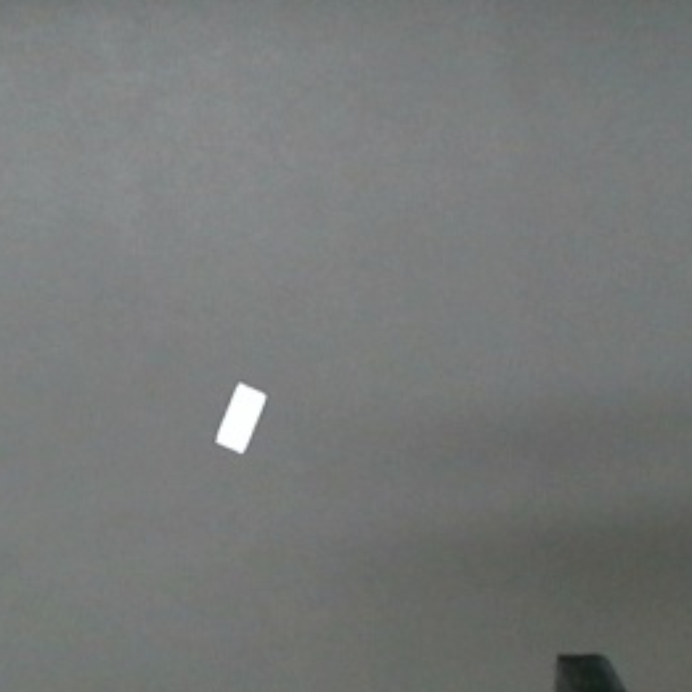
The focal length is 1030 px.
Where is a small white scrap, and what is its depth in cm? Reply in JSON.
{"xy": [242, 417], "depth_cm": 56.3}
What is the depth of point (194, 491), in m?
0.570
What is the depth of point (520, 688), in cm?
58.7
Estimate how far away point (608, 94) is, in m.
0.536
